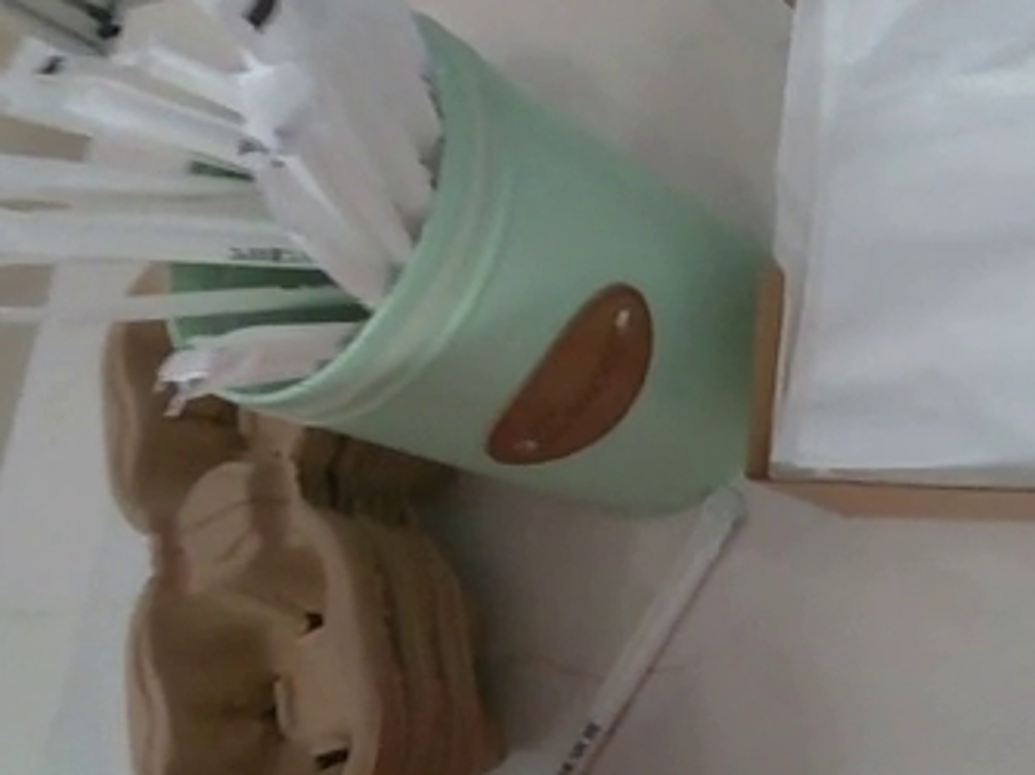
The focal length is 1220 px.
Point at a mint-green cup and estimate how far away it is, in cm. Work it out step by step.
Position in the image: (556, 345)
Edges: (467, 468), (629, 158)
Size in pixels = √((629 - 467)² + (468 - 158)²) = 350 px
True size ≈ 9.5 cm
Depth = focal length × true size / size in pixels = 1220 × 9.5 / 350 = 33.1 cm
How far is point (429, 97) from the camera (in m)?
0.259
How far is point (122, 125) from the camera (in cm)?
31.3
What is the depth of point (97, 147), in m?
0.315
